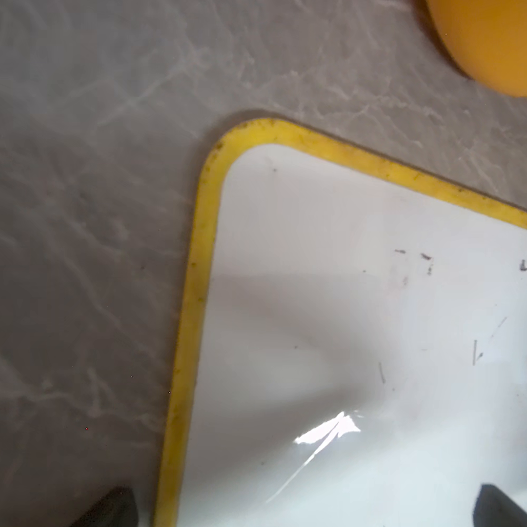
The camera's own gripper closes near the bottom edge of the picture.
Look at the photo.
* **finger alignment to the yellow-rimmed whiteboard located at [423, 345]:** right by 43 mm, up by 17 mm
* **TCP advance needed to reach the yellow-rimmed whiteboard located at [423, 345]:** 47 mm
